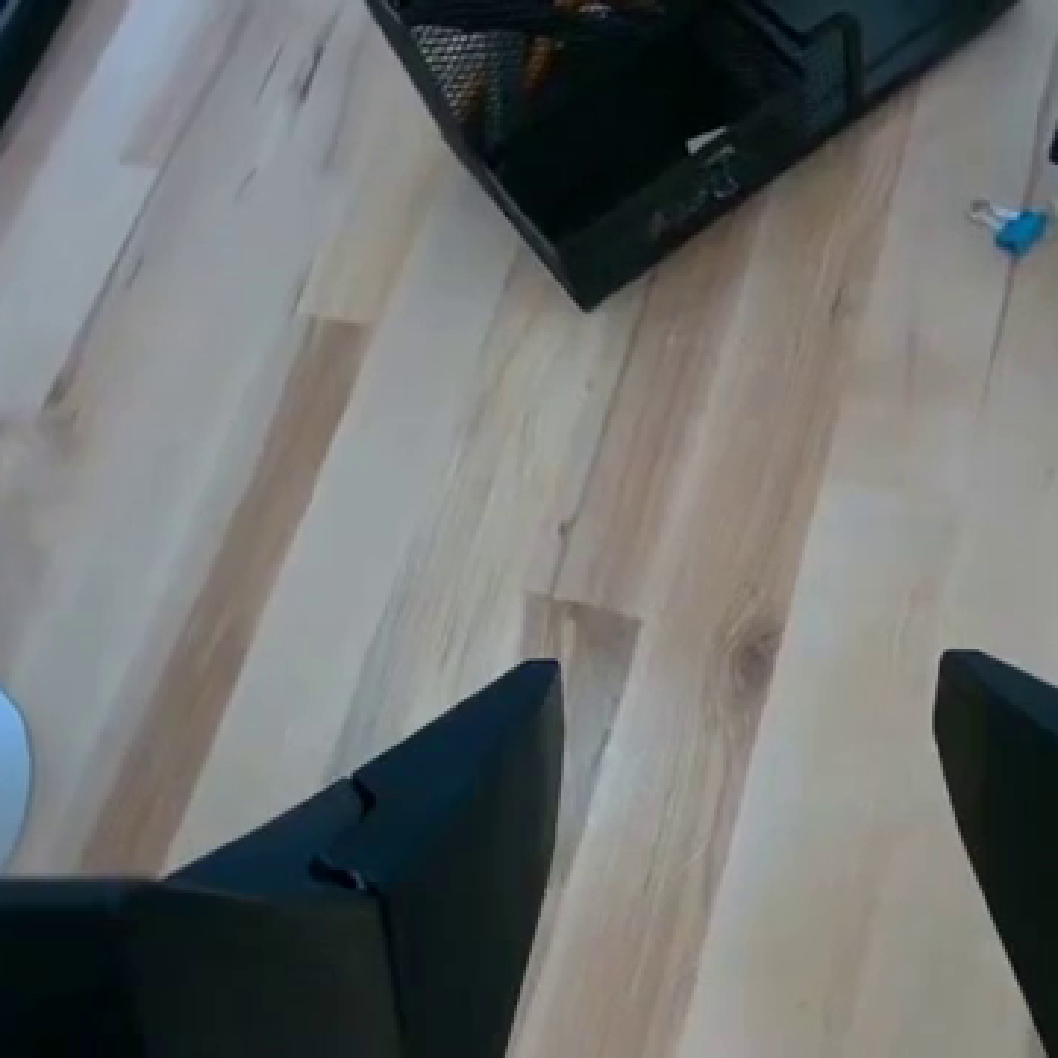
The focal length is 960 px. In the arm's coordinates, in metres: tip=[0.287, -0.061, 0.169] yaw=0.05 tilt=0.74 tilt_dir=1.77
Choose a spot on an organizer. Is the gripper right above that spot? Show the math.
Organizer: at (624, 107)
Going straight down, the gripper lands at: (791, 829)
Gap right in the picture ≈ -0.047 m
Gap up in the picture ≈ 0.258 m
Picture right, in the arm's axes = (cos(yaw), sin(yaw)) = (cos(0.05), sin(0.05)) = (0.999, 0.050)
Picture up, in the arm's axes = (-sin(yaw), cos(yaw)) = (-0.050, 0.999)
Move = gap right · picture right + gap up · picture up = -0.047 · (0.999, 0.050) + 0.258 · (-0.050, 0.999) = (-0.060, 0.255) m
Target = tip + move = (0.287, -0.061) + (-0.060, 0.255) = (0.227, 0.194) m
Distance to move = √((-0.060)² + 0.255²) = 0.262 m
Lined up (within 0.02 m)? 0.262 ≥ 0.02, so no
